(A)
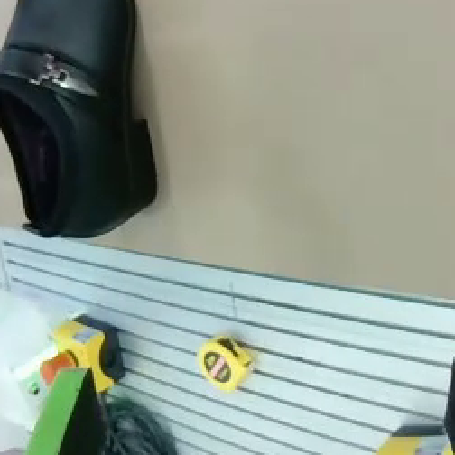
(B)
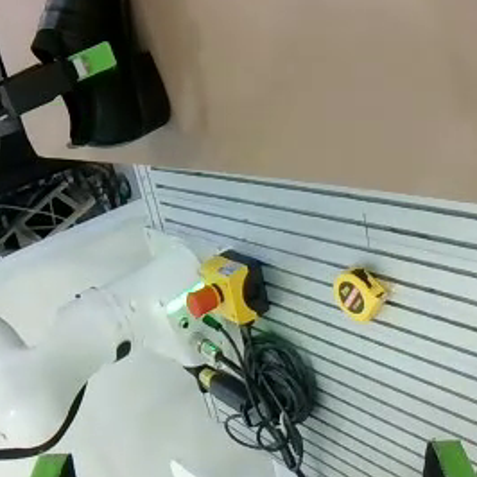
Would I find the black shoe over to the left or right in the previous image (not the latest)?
Left
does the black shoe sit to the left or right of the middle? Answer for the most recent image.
Left
